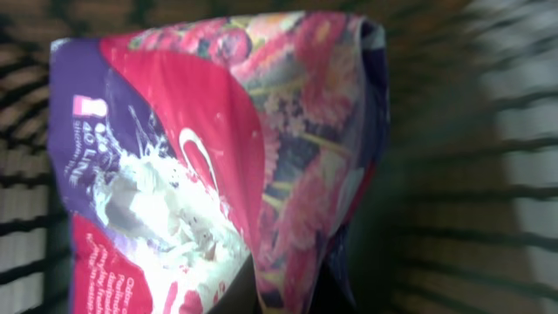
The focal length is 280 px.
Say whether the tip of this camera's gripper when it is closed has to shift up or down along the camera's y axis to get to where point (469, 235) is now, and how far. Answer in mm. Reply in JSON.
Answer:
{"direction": "down", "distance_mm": 38}

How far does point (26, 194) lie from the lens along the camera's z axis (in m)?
0.21

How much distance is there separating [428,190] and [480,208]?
0.187 ft

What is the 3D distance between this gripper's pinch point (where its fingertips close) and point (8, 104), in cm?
21.2

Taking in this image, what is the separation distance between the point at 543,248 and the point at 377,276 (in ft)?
0.49

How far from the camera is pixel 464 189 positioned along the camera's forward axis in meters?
0.26

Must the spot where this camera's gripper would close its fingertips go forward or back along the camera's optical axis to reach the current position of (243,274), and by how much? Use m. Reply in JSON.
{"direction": "back", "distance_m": 0.024}

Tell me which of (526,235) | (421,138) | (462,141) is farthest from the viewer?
(421,138)

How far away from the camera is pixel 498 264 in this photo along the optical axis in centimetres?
23.4

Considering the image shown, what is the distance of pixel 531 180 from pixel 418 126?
11.3 cm

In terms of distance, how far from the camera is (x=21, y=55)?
171 millimetres

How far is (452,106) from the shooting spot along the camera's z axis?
265mm

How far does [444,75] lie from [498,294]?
0.619 ft

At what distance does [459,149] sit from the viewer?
0.878ft

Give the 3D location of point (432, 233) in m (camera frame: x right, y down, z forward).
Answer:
(0.159, 0.080, 0.295)

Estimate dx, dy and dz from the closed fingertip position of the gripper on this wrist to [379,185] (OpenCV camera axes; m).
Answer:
(0.114, -0.002, 0.229)

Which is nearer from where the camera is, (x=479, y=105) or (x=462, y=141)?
(x=479, y=105)

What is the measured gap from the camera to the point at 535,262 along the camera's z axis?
0.686 feet

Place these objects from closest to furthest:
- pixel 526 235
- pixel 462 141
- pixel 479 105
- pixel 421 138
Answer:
pixel 526 235 → pixel 479 105 → pixel 462 141 → pixel 421 138

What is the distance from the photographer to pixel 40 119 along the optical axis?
8.40 inches

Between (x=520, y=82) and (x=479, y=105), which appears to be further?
(x=479, y=105)

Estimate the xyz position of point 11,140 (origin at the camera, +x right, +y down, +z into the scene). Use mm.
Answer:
(-189, -12, 196)

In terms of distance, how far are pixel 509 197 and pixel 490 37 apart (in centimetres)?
12.7

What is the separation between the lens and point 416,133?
31.2 cm

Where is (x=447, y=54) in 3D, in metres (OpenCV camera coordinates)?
(0.126, -0.078, 0.212)

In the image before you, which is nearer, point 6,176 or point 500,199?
point 6,176

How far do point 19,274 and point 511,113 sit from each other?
15.47 inches
